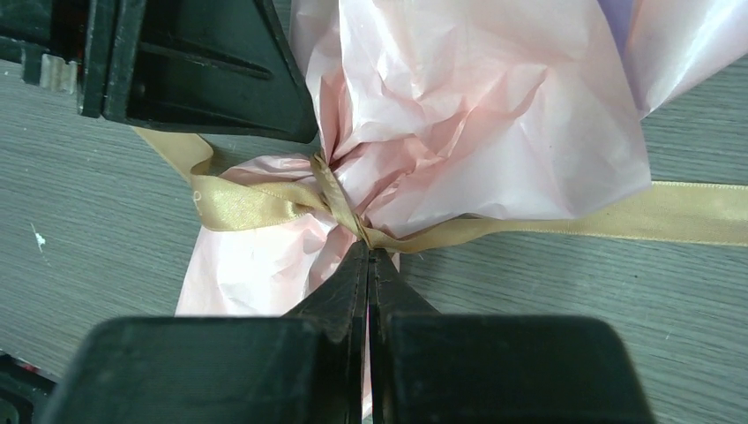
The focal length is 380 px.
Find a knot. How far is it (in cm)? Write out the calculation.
Location: (347, 216)
Edges: (311, 159), (360, 239)
Size in pixels = √((360 − 311)² + (239 − 159)²) = 94 px
Actual size ≈ 3.8 cm
Depth = focal length × actual size / size in pixels = 380 × 3.8 / 94 = 15.4 cm
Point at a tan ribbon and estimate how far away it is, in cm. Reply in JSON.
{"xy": [689, 212], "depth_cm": 16.1}
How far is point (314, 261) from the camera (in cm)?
15.2
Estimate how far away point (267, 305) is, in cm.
16.1
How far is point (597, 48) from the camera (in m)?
0.11
